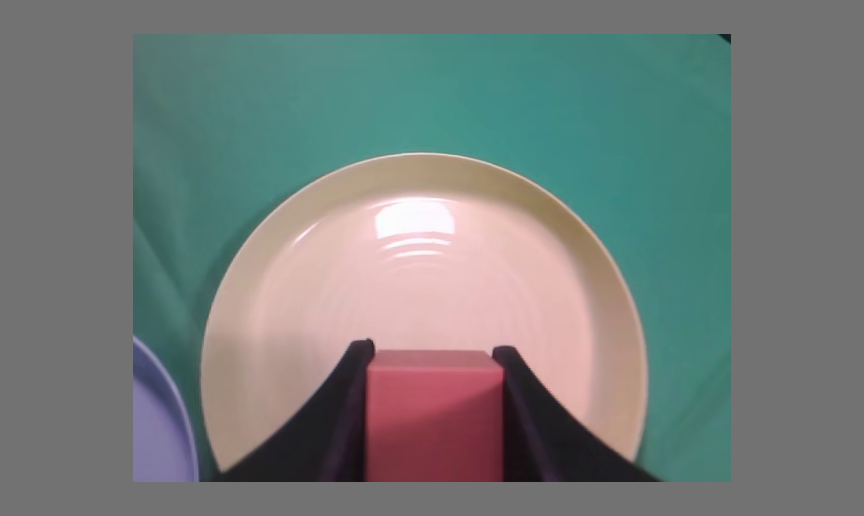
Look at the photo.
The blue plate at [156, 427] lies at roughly 21.6cm from the camera.
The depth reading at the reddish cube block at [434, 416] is 9.5cm.
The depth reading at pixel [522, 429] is 7.8cm.
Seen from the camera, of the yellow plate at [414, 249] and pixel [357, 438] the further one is the yellow plate at [414, 249].
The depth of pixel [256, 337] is 23.6cm.
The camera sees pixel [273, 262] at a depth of 25.2cm.
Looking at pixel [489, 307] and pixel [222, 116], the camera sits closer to pixel [489, 307].
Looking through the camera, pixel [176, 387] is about 23.0cm away.
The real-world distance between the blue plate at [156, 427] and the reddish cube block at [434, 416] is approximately 18.5cm.
